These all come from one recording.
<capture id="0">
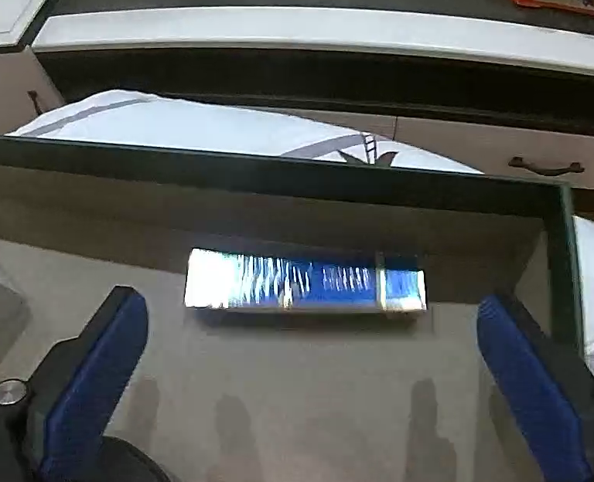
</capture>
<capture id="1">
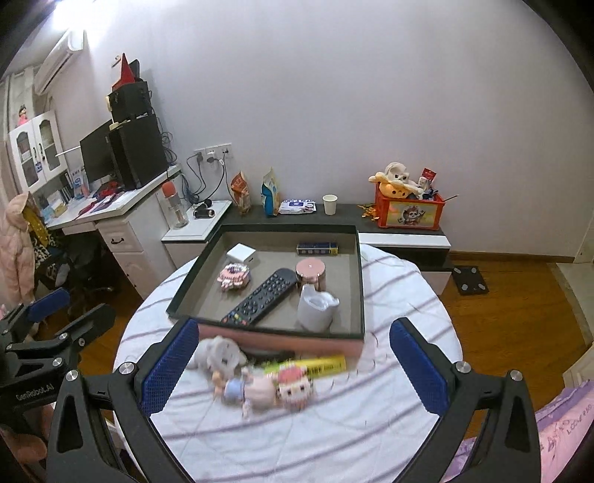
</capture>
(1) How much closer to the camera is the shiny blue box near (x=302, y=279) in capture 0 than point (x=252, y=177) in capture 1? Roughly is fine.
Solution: 1.08 m
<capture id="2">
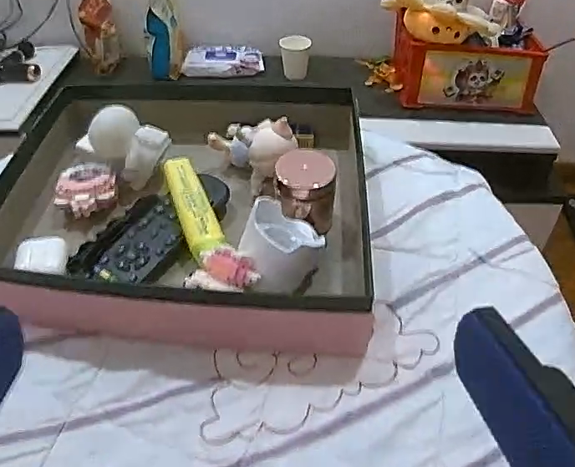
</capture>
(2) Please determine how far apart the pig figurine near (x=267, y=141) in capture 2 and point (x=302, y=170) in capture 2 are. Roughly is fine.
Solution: ~0.05 m
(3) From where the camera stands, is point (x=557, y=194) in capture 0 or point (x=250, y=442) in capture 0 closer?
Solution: Point (x=557, y=194) in capture 0
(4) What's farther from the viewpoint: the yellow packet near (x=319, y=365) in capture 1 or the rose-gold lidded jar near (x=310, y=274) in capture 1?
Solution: The rose-gold lidded jar
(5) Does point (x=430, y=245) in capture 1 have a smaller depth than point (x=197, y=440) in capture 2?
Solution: No
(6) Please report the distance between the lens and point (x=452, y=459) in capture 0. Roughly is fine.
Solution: ~0.14 m
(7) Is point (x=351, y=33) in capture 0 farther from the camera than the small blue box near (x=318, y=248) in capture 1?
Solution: Yes
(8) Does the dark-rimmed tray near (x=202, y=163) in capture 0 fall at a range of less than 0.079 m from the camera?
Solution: No
